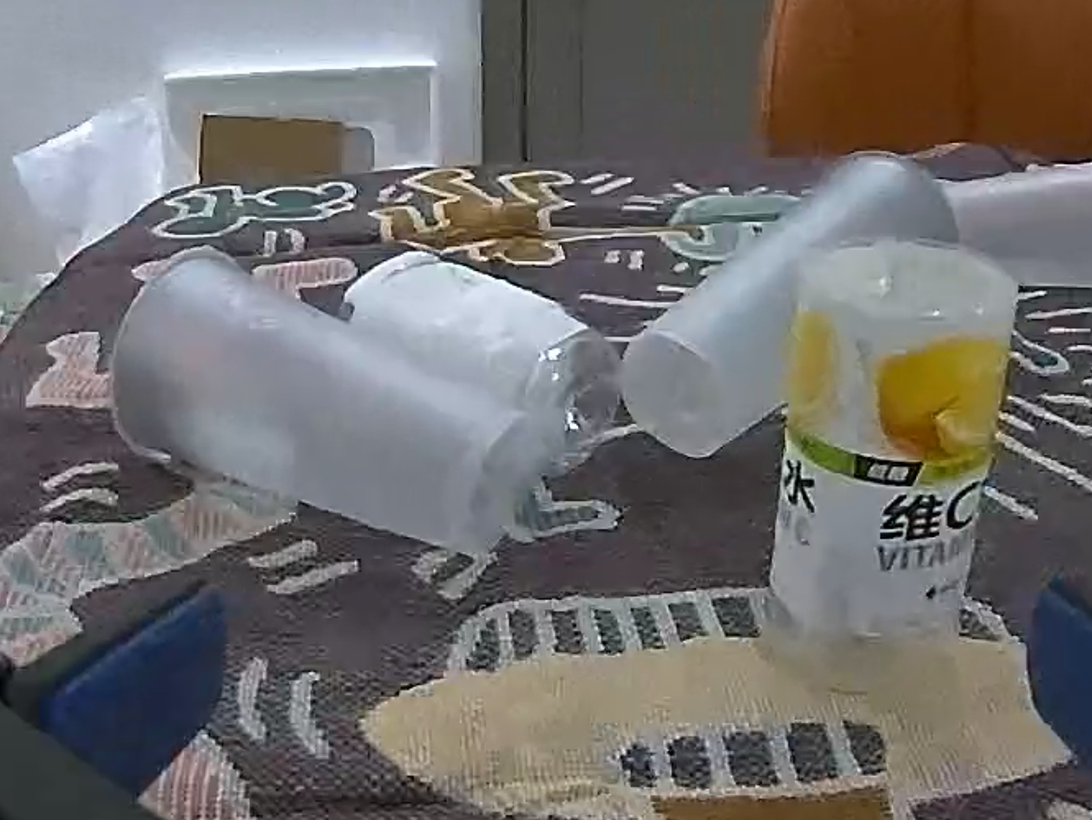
**Question:** Would the long cup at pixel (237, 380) be too wide to fit between fingers spread 30 millimetres apart?
**Answer:** Yes.

**Question:** Given the location of the long cup at pixel (237, 380), what camera-frame translation (left/right, up/down, forward/back) would bring the patterned cloth at pixel (565, 722) to it? (in millimeters)
**Answer:** Left: 121 millimetres; up: 93 millimetres; forward: 83 millimetres.

